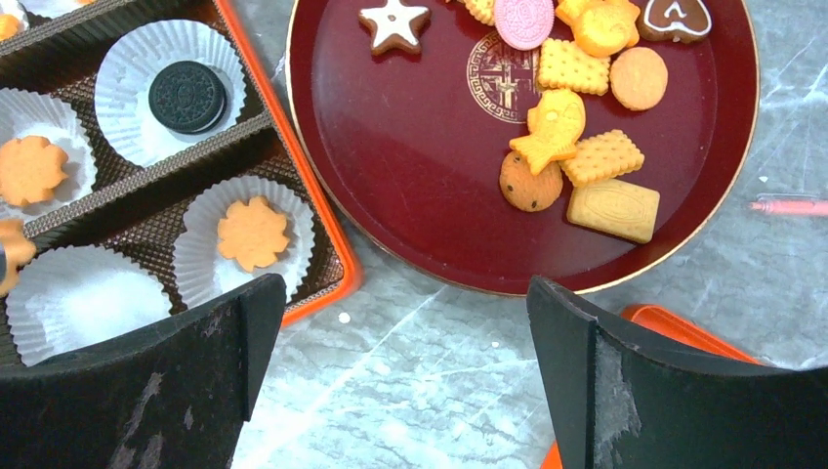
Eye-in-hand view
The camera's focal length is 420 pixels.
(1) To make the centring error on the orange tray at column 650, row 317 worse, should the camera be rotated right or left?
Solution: left
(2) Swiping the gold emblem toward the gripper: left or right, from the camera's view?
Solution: left
